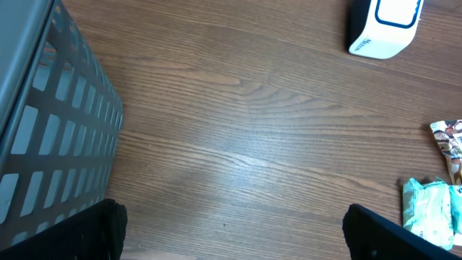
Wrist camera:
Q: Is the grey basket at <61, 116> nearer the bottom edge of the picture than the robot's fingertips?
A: no
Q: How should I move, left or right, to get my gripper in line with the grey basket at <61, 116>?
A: left
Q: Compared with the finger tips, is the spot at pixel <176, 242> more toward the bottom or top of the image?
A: bottom
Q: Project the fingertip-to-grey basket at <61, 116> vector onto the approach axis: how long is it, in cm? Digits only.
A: 7.2
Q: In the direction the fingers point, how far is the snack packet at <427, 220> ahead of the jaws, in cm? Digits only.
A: 20.6
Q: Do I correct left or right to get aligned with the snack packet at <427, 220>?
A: right
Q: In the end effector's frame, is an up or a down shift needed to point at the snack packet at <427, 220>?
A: down
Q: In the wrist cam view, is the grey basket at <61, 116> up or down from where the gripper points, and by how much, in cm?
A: up: 1.2
